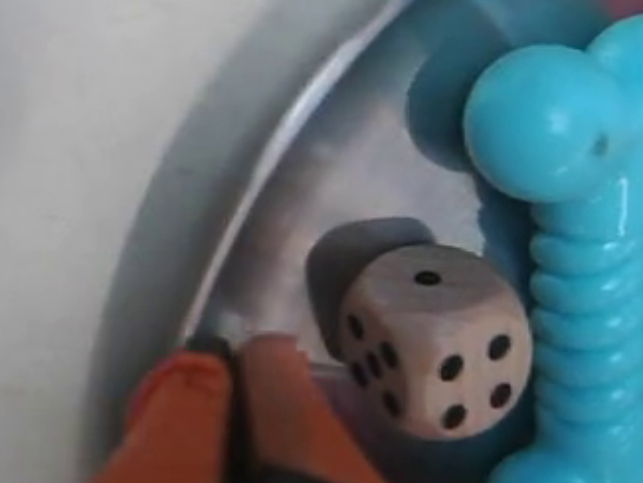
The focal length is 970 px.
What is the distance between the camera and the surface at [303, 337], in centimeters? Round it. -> About 21 cm
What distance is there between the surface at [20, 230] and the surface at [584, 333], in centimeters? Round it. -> About 12 cm
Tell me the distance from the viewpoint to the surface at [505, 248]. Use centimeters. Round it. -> About 23 cm
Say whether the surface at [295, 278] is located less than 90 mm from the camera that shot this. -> No
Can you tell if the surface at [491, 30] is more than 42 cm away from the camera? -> No
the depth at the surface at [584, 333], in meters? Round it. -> About 0.22 m
